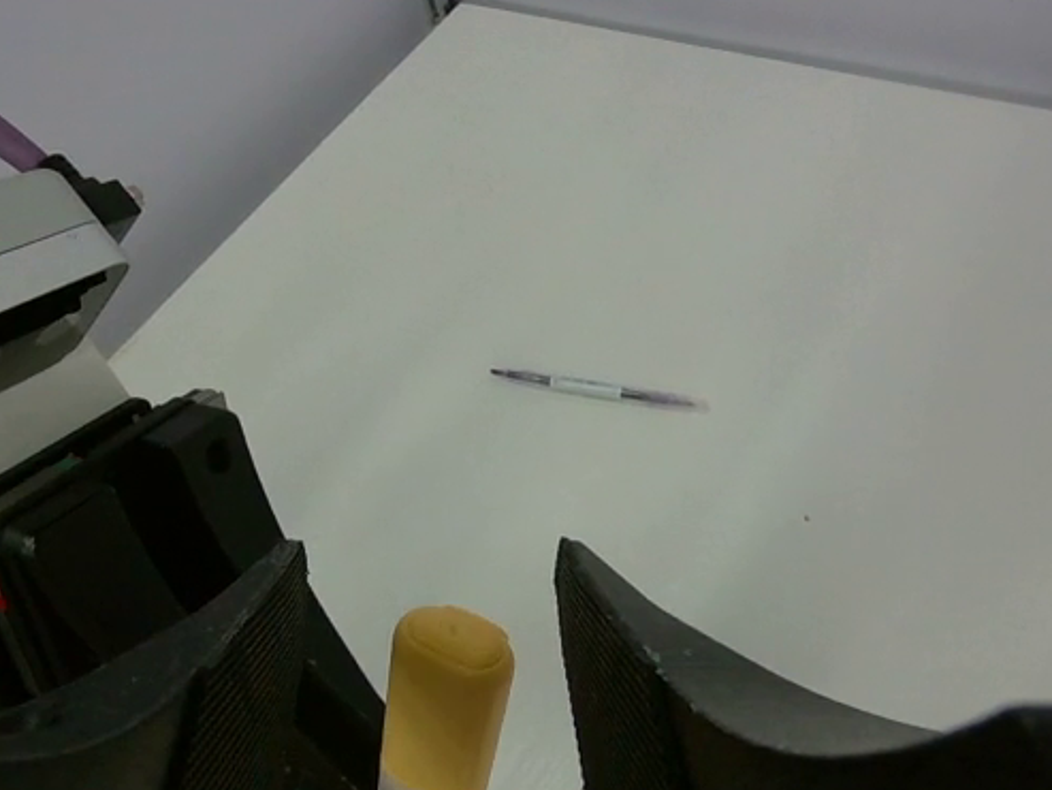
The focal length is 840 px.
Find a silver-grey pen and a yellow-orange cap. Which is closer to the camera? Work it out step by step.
Silver-grey pen: at (581, 387), depth ≈ 54.7 cm
Yellow-orange cap: at (453, 658), depth ≈ 14.8 cm
Depths: 14.8 < 54.7
Answer: yellow-orange cap
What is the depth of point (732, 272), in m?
0.57
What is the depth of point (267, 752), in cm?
11.2
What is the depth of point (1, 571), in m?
0.16
